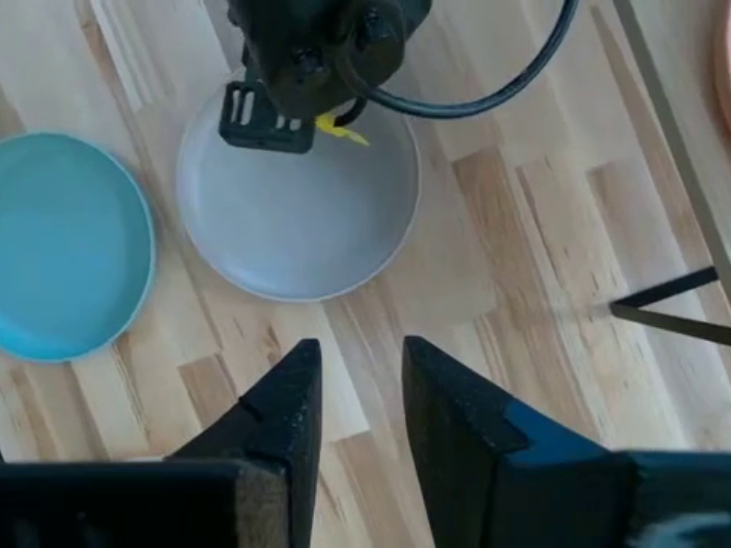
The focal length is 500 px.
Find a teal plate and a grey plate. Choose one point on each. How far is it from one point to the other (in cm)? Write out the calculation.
Teal plate: at (49, 233), depth ≈ 41.6 cm
Grey plate: at (296, 219), depth ≈ 39.6 cm
Gap in the image plane ≈ 21.0 cm
Depth gap = 41.6 − 39.6 = 2.0 cm
Straight-line distance = √(gap in the image plane² + depth gap²) = √(21.0² + 2.0²) = 21.1 cm
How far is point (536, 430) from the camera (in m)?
0.066
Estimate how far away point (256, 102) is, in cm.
28.8
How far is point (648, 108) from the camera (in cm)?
36.4
